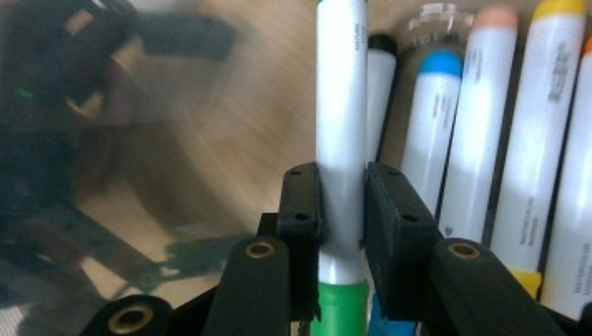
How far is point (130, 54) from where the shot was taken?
21.0 cm

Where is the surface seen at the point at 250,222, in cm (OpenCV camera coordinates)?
(-2.2, 2.7, 17.8)

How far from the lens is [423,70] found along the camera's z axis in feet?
0.433

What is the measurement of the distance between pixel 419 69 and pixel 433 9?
0.030 metres

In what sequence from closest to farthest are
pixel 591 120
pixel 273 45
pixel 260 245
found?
pixel 260 245 < pixel 591 120 < pixel 273 45

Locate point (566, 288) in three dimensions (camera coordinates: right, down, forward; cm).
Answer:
(8.2, 3.7, 10.6)

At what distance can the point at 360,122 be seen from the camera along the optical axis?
9.9 cm

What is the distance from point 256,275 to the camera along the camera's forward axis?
0.064 meters

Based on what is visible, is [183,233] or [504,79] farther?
[183,233]

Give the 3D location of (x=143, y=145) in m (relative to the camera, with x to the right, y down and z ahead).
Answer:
(-0.087, -0.013, 0.209)

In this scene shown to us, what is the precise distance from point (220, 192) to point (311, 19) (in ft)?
0.312

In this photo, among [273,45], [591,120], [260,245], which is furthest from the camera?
[273,45]

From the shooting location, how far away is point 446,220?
0.125m

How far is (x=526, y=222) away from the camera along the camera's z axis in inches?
4.39

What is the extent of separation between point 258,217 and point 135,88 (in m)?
0.107

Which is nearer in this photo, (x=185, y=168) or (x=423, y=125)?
(x=423, y=125)

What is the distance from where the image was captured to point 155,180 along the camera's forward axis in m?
0.204

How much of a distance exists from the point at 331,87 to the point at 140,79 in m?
0.151

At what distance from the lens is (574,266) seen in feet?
0.345

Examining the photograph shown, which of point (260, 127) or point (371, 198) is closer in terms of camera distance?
point (371, 198)

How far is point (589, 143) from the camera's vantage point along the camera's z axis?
0.106m

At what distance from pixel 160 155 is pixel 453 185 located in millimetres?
153

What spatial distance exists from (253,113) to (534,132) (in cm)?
11.9
